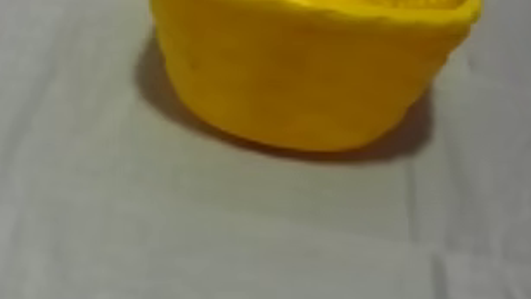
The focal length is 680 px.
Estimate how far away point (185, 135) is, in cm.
36.4
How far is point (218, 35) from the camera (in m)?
0.305
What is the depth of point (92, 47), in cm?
39.5
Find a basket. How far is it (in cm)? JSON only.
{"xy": [312, 23], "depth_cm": 29.1}
